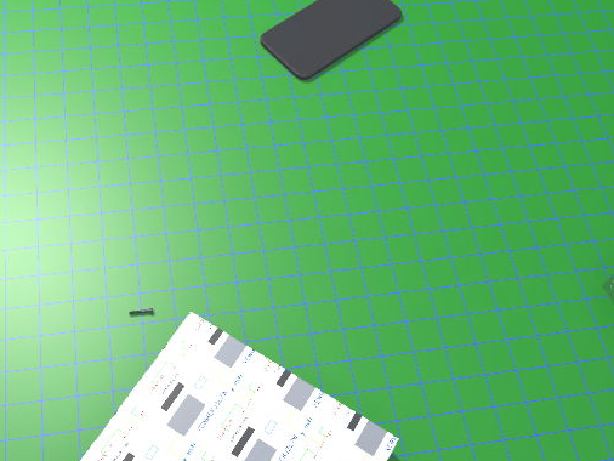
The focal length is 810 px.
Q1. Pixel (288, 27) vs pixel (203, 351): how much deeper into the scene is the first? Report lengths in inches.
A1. 8.4 inches.

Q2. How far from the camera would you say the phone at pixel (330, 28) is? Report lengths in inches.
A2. 34.0 inches.

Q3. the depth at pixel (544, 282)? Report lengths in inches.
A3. 29.4 inches.

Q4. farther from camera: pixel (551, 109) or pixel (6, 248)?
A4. Pixel (551, 109).

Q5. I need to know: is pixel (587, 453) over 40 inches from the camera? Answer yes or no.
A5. No.

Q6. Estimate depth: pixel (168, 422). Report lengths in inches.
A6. 24.2 inches.

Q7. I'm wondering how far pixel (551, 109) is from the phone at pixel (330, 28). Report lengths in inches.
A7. 9.7 inches.

